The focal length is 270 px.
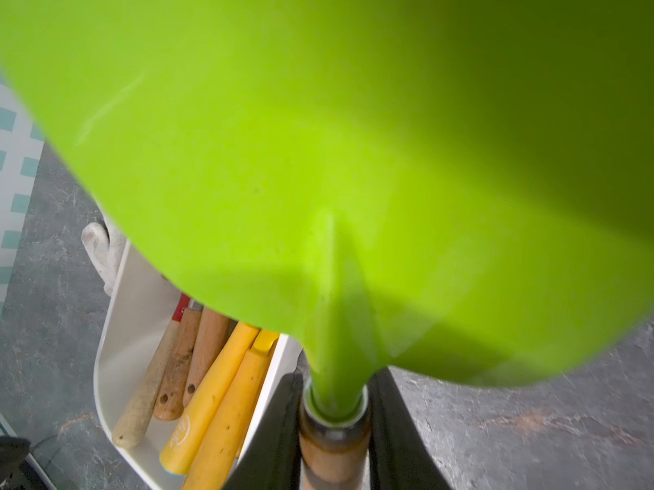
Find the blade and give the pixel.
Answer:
[329, 169]

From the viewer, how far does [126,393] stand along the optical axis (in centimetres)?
25.3

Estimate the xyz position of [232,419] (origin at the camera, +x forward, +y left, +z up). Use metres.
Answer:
(0.193, 0.064, -0.112)

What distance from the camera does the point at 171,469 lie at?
0.19m

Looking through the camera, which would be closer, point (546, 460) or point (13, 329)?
point (546, 460)

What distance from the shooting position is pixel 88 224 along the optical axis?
37.9 centimetres

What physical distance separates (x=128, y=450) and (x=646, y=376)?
1.169ft

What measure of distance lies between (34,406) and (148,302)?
321 millimetres

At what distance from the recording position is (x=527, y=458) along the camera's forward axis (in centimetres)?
17.5

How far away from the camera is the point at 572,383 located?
167mm

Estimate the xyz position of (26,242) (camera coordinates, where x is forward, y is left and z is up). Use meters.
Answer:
(0.443, 0.472, 0.004)

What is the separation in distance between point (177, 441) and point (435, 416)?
0.18 meters

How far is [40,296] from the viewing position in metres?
0.42

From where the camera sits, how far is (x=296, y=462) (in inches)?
2.84

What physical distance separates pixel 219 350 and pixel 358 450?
189 millimetres

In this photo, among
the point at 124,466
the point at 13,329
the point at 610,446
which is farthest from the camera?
the point at 13,329

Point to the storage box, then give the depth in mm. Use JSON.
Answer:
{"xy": [125, 340], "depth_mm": 255}

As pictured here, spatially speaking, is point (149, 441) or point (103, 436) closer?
point (149, 441)

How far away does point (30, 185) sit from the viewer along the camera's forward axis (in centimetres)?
48.2
